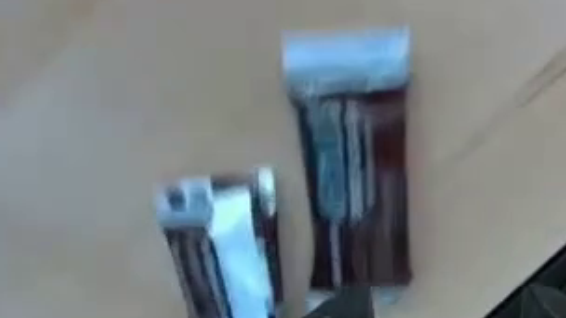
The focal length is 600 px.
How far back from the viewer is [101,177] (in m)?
0.17

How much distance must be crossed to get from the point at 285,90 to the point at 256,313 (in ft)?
0.20

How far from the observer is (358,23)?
0.16 m

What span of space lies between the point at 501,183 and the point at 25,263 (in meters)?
0.14

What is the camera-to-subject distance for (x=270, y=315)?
0.17 m

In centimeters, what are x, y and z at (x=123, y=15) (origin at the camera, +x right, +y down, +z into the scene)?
(-3.6, -3.3, 15.5)

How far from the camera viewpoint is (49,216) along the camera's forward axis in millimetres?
171

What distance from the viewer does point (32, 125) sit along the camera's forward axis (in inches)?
6.42

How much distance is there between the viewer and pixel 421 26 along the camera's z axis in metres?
0.16

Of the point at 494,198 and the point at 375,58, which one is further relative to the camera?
the point at 494,198

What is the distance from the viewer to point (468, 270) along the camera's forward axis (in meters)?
0.18

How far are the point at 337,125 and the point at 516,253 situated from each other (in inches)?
2.96

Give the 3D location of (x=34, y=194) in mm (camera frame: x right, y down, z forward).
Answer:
(-63, 10, 169)

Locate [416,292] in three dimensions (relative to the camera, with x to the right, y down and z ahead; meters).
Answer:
(0.042, 0.042, 0.185)

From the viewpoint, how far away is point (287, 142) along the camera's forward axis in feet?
0.55

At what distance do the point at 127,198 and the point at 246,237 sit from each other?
3.3 centimetres

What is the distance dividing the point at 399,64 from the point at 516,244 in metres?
0.07

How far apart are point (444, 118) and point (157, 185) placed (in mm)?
80

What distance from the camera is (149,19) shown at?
15.5cm
